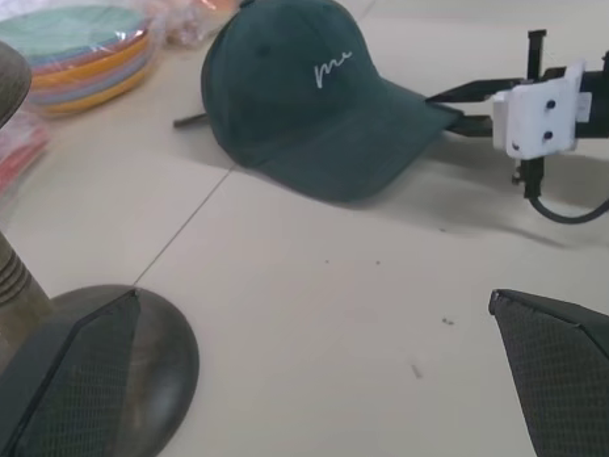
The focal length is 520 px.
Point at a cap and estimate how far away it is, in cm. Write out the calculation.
Location: (301, 108)
Endpoints: (253, 167), (365, 43)
Span in pixels = sqrt((365 - 253)**2 + (167 - 43)**2) = 167 px
Real span ~ 14.1 cm
Depth = focal length * real span / span in pixels = 520 * 14.1 / 167 = 43.9 cm
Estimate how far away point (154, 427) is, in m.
0.290
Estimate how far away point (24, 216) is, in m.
0.466
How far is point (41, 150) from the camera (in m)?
0.520
